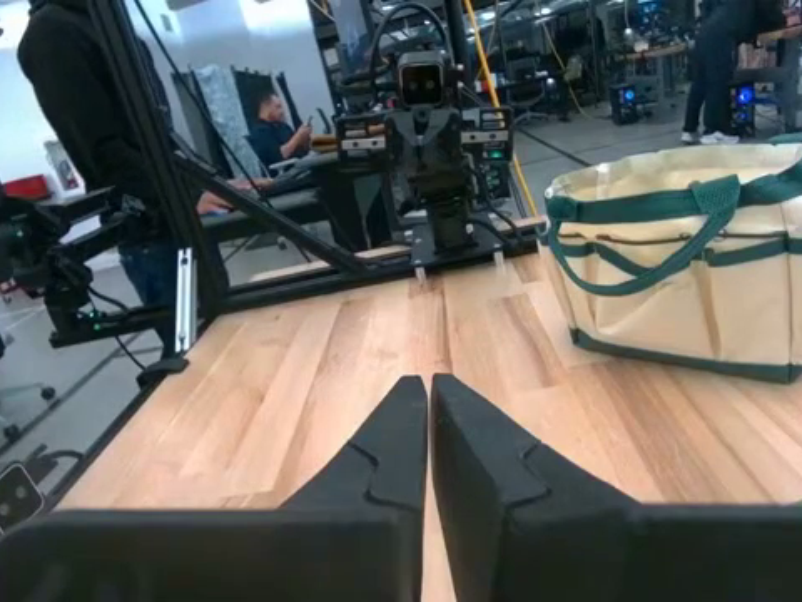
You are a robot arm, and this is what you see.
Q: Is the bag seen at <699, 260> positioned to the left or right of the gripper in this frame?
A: right
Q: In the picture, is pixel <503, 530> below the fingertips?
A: yes
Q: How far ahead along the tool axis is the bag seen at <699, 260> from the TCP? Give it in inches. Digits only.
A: 9.6
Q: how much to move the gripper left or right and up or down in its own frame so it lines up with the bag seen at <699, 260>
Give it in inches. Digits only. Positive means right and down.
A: 7.9, 1.6
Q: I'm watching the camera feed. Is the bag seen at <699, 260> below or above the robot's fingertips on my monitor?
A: above
